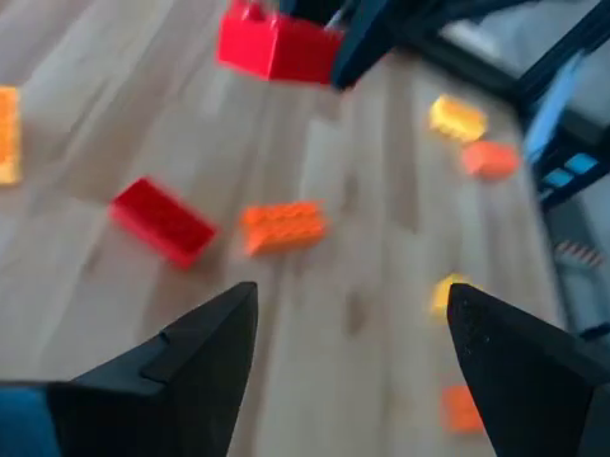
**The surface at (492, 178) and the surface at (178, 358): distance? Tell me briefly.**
Around 20.2in.

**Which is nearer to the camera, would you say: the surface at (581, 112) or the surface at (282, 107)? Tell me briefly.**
The surface at (282, 107), by the look of it.

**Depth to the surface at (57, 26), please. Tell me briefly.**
I'd say 13.7in.

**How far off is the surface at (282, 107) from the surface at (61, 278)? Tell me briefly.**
approx 9.9in

